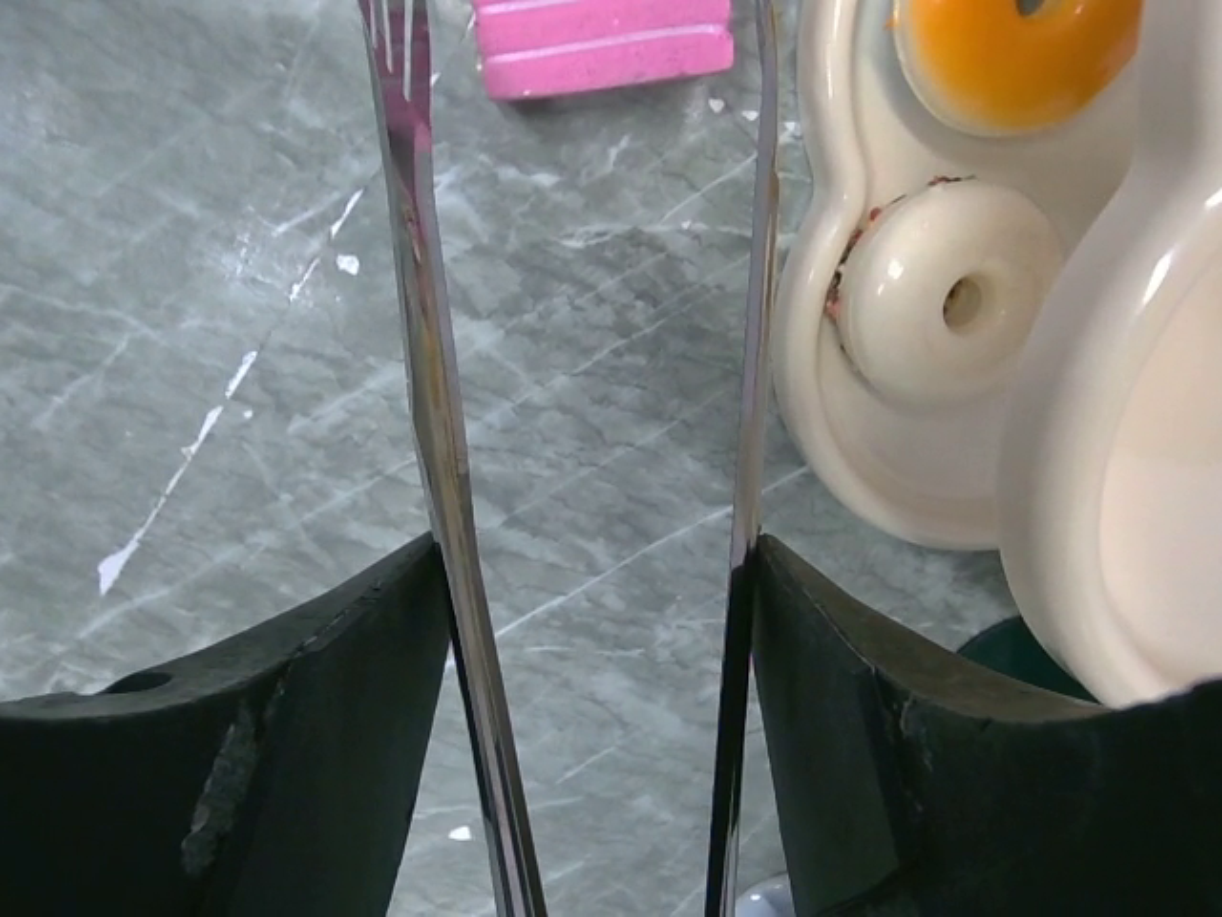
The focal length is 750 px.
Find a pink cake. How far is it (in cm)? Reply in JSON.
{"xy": [545, 48], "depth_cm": 18.8}
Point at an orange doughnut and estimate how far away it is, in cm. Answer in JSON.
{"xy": [990, 67], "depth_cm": 19.5}
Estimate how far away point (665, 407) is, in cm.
26.0
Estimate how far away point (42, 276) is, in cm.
22.2
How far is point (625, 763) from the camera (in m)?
0.321
